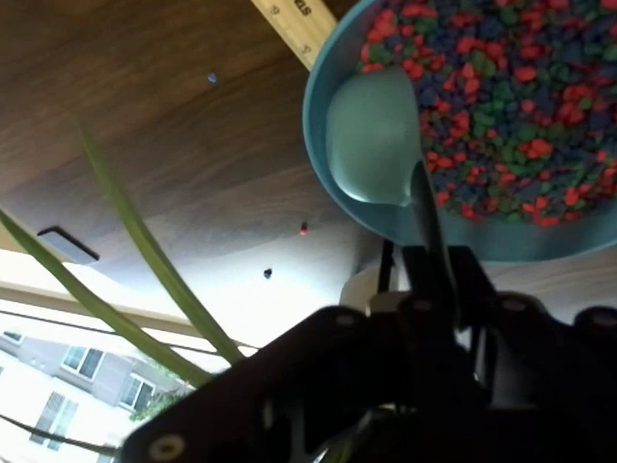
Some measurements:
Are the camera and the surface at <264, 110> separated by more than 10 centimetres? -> Yes.
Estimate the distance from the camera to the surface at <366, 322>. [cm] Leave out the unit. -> 12.0
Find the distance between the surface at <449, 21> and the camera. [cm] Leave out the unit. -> 22.6
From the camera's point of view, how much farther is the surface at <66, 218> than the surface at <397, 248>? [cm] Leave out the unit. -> 9.6
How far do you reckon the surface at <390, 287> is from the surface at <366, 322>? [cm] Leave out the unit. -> 25.4
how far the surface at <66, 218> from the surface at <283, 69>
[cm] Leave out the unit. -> 26.8
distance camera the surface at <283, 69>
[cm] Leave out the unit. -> 30.3
